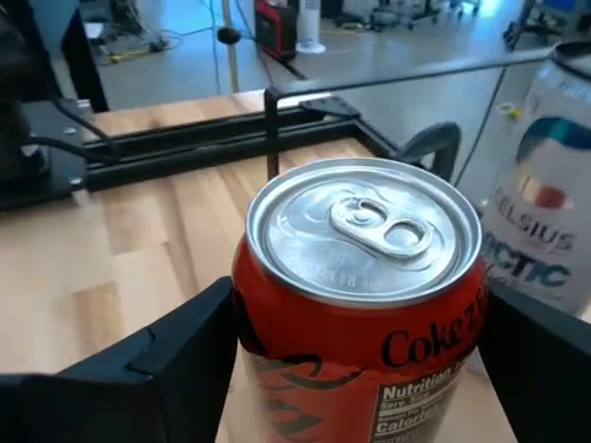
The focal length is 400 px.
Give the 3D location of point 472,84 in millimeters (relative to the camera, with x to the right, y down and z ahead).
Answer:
(1354, -1051, 2961)

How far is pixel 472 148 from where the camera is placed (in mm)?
2145

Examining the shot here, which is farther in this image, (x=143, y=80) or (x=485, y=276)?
(x=143, y=80)

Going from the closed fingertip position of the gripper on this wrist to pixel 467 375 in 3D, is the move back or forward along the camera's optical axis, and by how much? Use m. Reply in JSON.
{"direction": "forward", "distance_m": 0.099}

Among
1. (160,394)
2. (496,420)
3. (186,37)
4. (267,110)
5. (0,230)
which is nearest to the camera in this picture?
(160,394)

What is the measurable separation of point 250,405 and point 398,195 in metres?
0.189

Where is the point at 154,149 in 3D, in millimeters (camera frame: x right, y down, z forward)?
(-158, -81, 463)

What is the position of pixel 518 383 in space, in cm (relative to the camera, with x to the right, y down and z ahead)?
(4.7, 3.4, 8.0)

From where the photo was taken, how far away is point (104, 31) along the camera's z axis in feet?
11.010

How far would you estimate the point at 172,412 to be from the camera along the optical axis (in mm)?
67

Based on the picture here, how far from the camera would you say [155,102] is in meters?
2.493

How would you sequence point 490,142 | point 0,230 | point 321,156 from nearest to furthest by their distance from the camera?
point 0,230 → point 321,156 → point 490,142

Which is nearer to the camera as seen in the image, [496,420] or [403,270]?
[403,270]

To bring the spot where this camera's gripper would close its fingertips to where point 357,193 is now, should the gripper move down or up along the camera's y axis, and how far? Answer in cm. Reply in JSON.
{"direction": "up", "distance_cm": 2.6}

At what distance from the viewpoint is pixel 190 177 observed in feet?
1.423

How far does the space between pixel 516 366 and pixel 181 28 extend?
4.042 metres

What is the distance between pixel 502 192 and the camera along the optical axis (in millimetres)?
156

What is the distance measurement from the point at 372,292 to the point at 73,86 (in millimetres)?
1383

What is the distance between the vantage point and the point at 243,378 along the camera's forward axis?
0.842ft

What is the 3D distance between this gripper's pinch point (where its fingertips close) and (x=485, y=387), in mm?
142

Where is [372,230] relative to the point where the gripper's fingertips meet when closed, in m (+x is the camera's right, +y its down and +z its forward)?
(0.000, -0.017, -0.015)

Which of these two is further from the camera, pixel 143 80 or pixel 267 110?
pixel 143 80

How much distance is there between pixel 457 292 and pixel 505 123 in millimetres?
2798

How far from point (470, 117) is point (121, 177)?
255.2cm

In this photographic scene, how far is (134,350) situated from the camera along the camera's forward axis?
2.66 inches

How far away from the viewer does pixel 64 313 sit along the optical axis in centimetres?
29.7

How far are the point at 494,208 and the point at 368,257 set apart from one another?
4.02 inches
